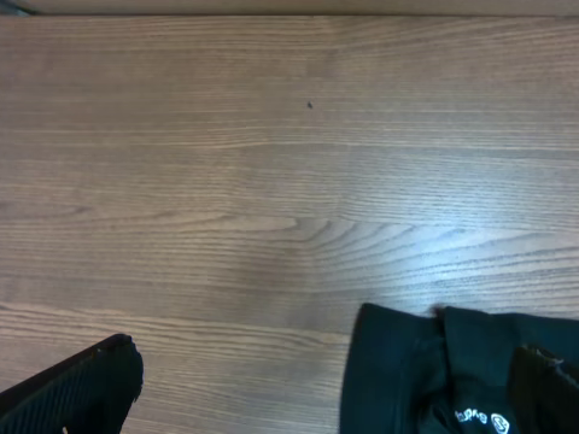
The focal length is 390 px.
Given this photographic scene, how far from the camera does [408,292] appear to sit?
1.368ft

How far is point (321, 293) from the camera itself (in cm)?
43.4

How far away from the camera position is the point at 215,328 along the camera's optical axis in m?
0.449

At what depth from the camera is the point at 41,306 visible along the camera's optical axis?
1.610 feet

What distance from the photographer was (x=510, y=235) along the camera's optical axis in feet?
1.331

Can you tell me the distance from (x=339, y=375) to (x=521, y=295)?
213 millimetres

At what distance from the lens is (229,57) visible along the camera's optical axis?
0.495 metres

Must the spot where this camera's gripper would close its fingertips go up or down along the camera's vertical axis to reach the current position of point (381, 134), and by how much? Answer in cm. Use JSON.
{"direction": "up", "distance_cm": 13.0}

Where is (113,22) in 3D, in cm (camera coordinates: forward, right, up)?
(53.2, -22.8, 25.5)

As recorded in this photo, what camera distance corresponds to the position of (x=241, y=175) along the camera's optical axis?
1.541 feet

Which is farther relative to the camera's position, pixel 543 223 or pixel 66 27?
pixel 66 27

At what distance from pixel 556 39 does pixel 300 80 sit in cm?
30.3

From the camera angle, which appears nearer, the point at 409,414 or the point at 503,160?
the point at 409,414

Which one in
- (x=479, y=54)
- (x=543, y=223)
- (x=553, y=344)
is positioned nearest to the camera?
(x=553, y=344)

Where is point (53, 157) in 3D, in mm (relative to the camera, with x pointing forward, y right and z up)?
(517, -294, 75)

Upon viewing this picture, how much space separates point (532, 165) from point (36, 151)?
599 mm

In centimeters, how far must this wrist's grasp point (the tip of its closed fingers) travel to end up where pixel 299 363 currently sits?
35.5

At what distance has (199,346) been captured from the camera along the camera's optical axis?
1.475 feet

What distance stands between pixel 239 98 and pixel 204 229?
0.165m

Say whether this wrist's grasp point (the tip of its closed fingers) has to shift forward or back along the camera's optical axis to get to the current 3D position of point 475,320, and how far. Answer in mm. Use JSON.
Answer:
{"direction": "forward", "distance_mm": 285}

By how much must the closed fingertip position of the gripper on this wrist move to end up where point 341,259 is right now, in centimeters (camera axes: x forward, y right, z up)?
(34.0, 5.2, -1.4)

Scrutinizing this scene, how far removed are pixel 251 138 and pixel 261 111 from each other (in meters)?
0.035

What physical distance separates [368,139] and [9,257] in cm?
45.9

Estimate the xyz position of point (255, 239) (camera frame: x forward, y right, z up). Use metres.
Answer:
(0.456, -0.038, -0.026)

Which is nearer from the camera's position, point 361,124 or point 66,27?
point 361,124

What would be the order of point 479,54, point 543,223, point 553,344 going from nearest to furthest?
point 553,344 < point 543,223 < point 479,54

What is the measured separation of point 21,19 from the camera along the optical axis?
55.7cm
